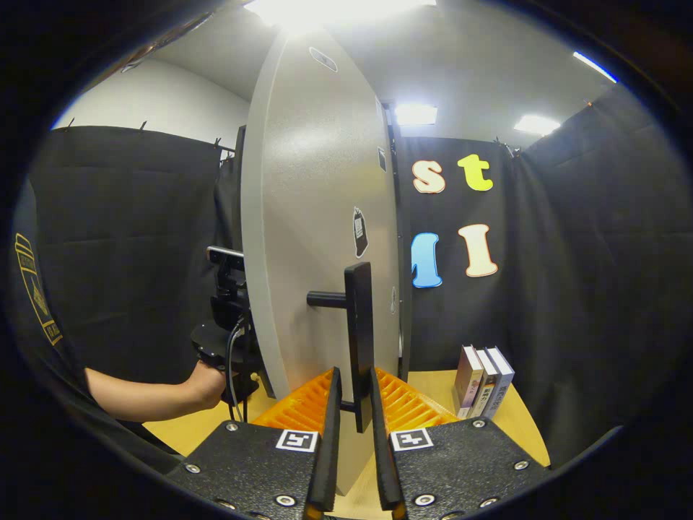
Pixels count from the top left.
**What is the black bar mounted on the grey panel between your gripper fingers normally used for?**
Pulling something open or shut

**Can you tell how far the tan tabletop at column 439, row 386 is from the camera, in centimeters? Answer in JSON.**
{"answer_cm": 66.6}

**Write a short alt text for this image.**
A gripper closes in on the black handle of a grey panel in a curtained room.

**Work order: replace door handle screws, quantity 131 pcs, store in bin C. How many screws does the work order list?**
131 pcs

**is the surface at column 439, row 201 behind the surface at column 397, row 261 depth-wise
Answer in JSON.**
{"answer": true}

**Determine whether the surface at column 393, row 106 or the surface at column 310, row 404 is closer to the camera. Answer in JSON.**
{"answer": "surface at column 310, row 404"}

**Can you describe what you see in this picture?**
A gripper with orange fingers reaches toward a black handle on a tall grey panel, with a person's arm on the left, and books and colourful letters in front of dark curtains on the right.

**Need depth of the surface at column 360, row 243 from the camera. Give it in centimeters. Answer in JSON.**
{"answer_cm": 22.4}

